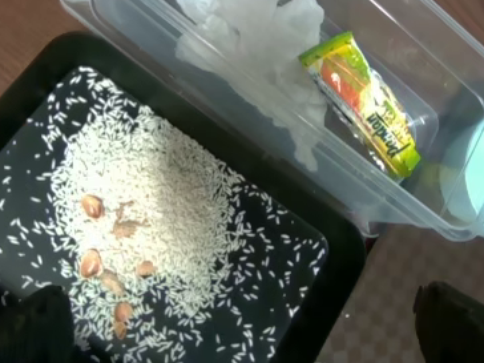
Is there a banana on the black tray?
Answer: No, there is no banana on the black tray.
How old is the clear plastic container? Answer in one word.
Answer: Unknown
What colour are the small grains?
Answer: The small grains are white.
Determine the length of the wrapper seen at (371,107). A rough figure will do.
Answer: 133 mm.
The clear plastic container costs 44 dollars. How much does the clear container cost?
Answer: The clear container costs 44 dollars.
